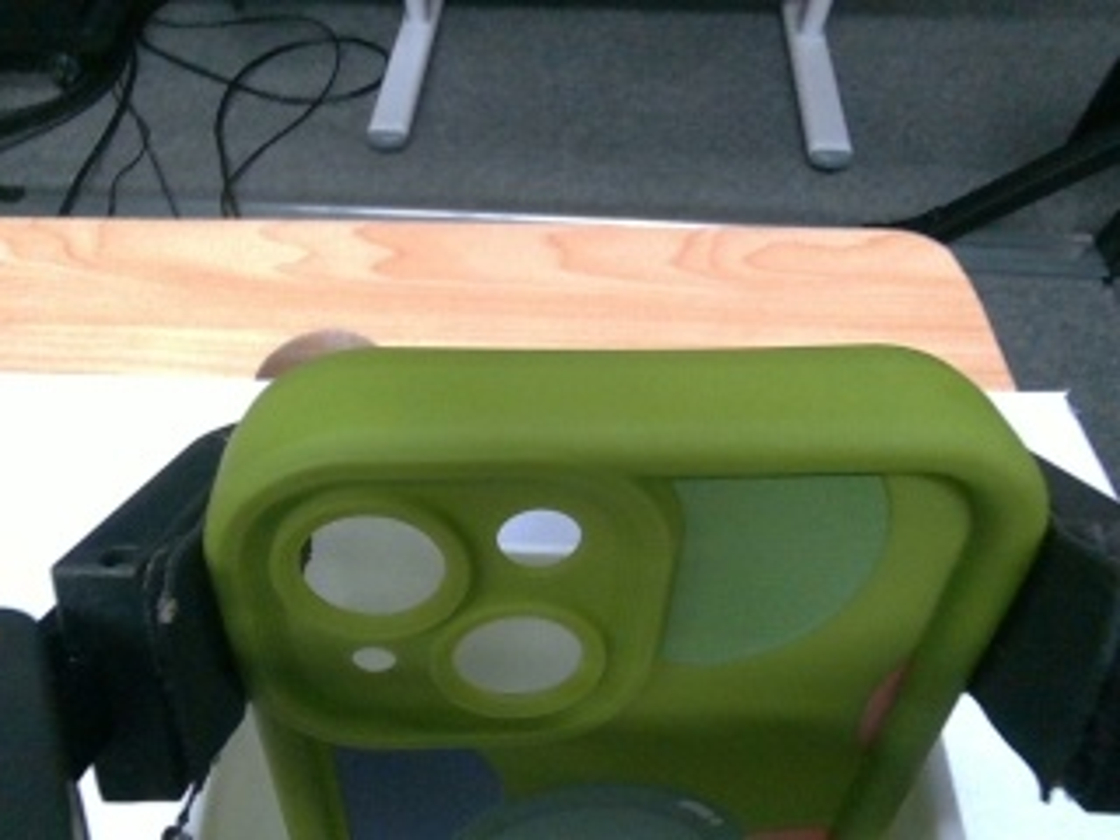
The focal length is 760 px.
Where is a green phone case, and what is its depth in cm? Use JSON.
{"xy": [617, 579], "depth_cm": 7.2}
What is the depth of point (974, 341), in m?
0.293
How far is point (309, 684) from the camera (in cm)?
7.9
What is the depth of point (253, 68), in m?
1.476
